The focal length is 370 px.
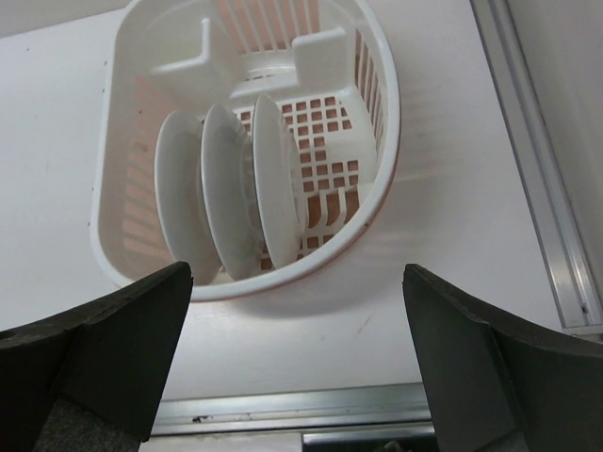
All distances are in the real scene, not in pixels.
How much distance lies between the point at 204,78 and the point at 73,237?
0.325m

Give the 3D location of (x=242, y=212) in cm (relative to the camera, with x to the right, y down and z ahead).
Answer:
(-6.5, -1.1, 35.8)

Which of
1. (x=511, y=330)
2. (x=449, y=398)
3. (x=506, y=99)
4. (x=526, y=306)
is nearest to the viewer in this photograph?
(x=511, y=330)

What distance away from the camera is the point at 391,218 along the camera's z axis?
1.620ft

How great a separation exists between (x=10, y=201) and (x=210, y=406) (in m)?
0.488

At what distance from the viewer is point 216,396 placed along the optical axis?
1.551ft

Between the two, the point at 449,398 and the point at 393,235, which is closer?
the point at 449,398

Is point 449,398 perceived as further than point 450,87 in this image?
No

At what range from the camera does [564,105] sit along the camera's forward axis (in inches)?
18.91

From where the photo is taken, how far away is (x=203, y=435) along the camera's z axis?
18.04 inches

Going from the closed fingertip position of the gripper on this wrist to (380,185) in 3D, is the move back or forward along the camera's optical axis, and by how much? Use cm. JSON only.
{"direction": "forward", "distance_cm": 18.6}

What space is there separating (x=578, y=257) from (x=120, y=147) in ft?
1.867

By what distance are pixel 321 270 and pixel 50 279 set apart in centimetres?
42.2

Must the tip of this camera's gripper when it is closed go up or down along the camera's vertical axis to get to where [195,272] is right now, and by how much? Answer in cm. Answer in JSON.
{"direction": "down", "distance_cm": 2.9}

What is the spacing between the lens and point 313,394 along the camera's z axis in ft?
1.486

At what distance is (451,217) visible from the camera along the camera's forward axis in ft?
1.576

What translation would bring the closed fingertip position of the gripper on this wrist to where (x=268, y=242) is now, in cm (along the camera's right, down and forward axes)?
(-3.0, -0.2, 18.0)

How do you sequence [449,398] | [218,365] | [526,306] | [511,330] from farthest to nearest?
[218,365] → [526,306] → [449,398] → [511,330]

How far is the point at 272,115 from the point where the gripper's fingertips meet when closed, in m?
0.246

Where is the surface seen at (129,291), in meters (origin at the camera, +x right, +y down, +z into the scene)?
(-0.053, 0.020, 0.107)

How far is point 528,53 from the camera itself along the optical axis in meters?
0.539

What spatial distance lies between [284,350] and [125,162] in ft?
0.988

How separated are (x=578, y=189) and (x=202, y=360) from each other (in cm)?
53.6

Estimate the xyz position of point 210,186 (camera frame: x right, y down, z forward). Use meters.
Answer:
(-0.088, -0.032, 0.326)

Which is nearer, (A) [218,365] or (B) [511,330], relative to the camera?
(B) [511,330]

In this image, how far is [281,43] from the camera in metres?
0.549

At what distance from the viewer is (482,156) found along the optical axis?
49.5cm
